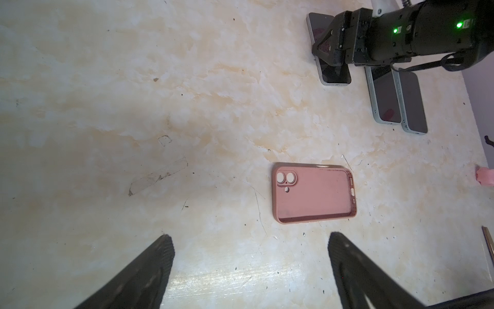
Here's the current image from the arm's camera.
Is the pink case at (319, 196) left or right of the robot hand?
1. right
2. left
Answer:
1
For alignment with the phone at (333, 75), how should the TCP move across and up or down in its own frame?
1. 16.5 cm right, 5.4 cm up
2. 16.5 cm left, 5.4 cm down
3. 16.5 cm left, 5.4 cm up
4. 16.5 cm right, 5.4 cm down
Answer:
1
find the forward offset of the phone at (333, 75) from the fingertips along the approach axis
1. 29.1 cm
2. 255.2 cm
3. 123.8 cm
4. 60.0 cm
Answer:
1
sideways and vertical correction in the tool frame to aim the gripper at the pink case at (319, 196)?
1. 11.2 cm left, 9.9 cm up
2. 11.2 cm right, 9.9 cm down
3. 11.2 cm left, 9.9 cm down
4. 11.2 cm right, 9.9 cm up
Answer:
2
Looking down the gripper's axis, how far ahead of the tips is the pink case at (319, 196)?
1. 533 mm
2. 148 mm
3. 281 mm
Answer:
2
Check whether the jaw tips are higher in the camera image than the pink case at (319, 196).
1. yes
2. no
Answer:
2
